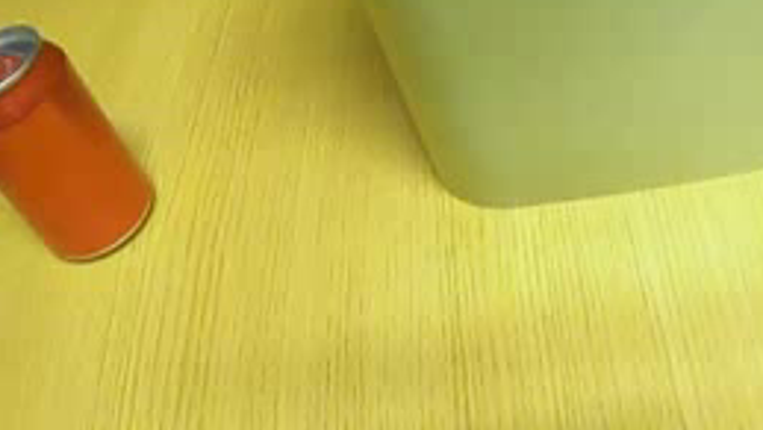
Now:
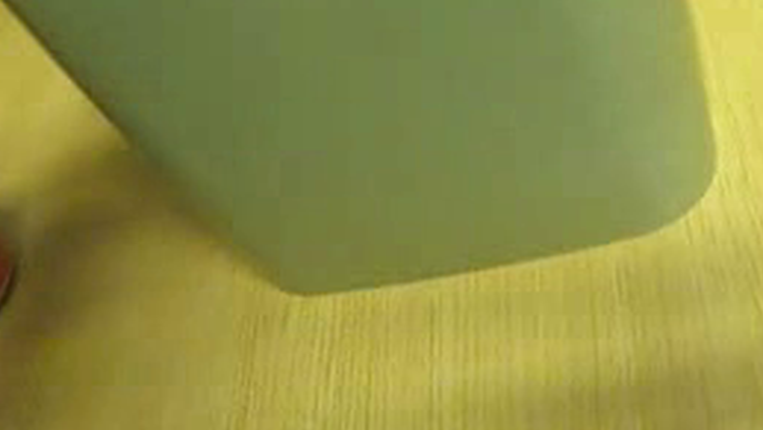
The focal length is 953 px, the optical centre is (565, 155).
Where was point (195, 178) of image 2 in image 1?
[458, 88]
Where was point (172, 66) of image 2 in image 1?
out of view
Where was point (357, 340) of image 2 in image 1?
[556, 248]
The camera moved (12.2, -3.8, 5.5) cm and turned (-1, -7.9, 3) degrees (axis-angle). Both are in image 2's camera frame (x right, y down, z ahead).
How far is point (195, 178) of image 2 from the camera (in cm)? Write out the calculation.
Match in image 1: (458, 88)
Lens distortion: too large to triangulate
Depth ≈ 28.6 cm
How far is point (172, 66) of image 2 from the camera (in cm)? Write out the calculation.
Match in image 1: out of view, so can't triangulate
Depth ≈ 24.7 cm
